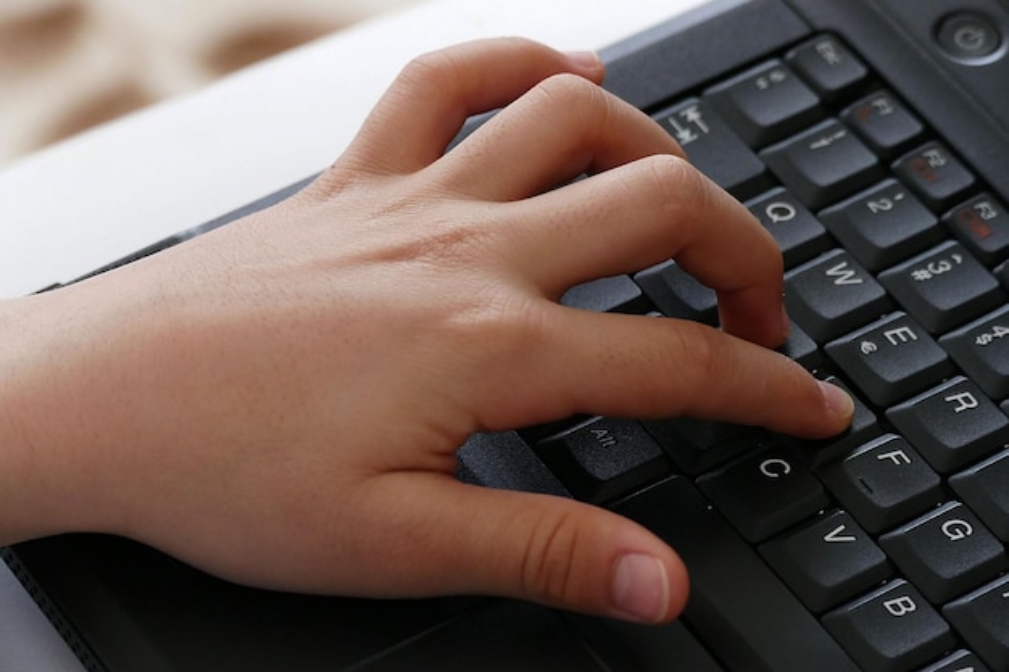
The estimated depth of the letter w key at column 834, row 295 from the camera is 0.529 m.
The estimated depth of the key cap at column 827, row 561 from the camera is 0.495 m.
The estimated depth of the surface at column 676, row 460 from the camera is 0.510 m.
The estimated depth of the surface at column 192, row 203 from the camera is 0.589 m.
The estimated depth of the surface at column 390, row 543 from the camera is 0.479 m.
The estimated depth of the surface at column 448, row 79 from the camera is 0.541 m.
